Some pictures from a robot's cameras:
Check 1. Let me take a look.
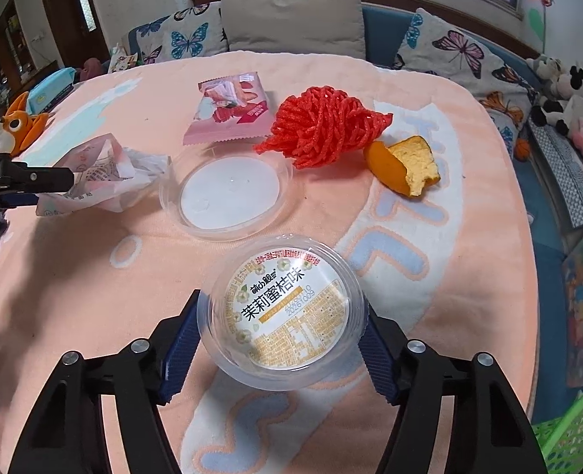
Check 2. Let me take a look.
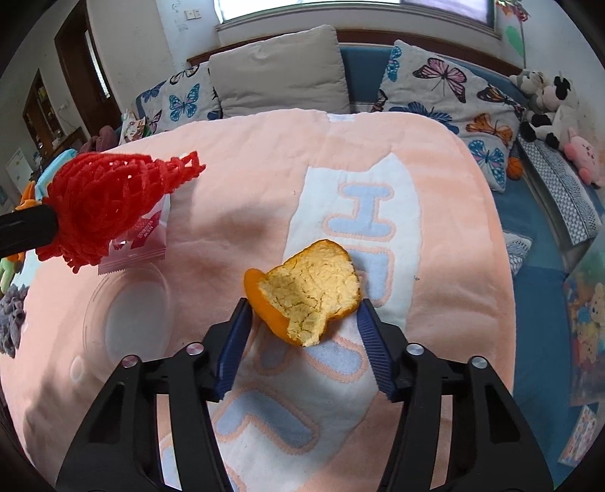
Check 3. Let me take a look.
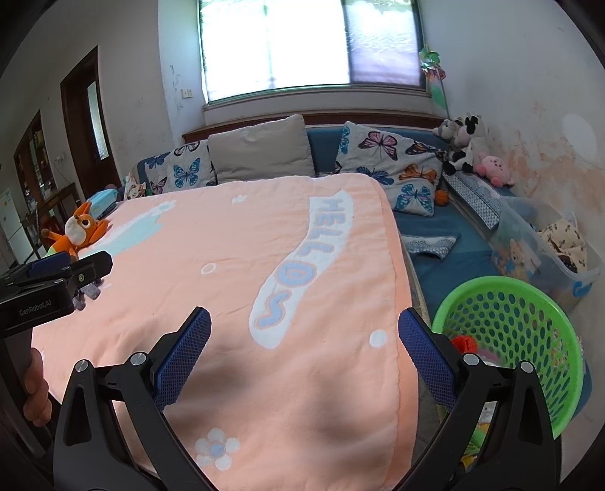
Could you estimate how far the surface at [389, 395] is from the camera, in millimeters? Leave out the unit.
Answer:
170
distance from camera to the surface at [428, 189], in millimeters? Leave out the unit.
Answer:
1050
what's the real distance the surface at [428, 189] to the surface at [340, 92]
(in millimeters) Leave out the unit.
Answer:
1191
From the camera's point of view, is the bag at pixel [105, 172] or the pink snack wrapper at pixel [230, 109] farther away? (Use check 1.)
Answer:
pink snack wrapper
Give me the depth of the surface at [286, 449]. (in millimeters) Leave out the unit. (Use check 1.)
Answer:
93
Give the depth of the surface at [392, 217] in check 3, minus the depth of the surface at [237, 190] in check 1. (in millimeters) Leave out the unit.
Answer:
256
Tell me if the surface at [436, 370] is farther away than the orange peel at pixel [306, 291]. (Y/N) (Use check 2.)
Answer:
N
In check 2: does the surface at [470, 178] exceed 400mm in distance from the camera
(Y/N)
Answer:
N
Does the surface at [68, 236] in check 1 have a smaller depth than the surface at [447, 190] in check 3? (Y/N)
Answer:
Y
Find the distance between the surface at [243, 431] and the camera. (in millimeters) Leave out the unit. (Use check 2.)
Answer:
87
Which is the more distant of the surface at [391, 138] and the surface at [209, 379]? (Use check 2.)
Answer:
surface at [391, 138]
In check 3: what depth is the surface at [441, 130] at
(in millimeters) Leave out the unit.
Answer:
1082
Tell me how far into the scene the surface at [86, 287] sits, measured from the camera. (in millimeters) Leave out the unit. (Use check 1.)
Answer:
137
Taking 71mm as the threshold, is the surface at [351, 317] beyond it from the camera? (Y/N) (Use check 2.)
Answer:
Y
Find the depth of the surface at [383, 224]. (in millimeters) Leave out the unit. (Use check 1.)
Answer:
162
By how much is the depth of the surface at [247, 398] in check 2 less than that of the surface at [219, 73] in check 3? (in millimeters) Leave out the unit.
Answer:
1558
